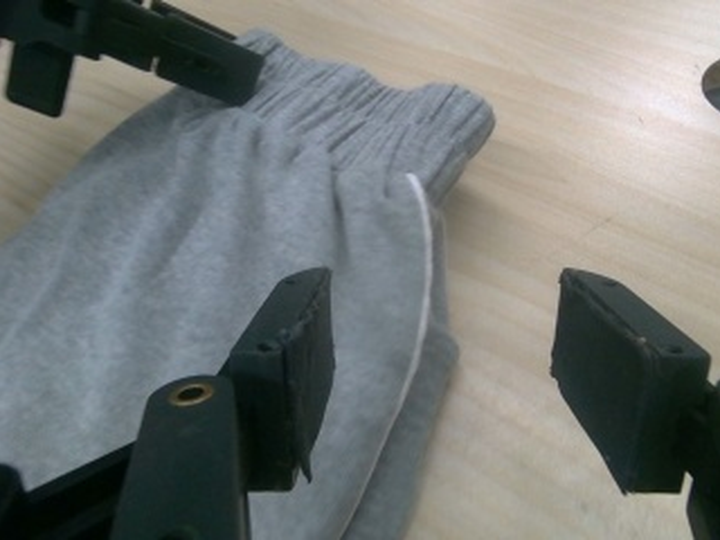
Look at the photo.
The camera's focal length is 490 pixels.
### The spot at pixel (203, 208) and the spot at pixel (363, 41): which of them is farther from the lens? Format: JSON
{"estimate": "spot at pixel (363, 41)"}

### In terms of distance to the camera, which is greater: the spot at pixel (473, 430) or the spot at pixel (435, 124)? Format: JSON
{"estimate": "spot at pixel (435, 124)"}

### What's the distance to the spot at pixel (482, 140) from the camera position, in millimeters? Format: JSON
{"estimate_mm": 183}

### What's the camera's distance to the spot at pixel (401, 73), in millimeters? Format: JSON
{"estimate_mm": 252}

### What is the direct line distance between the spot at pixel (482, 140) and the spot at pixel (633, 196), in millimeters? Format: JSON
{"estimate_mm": 66}

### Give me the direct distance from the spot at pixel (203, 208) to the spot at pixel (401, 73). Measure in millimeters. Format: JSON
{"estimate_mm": 124}

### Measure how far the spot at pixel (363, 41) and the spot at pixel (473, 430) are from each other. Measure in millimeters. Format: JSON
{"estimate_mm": 217}

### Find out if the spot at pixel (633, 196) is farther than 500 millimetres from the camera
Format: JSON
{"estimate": false}

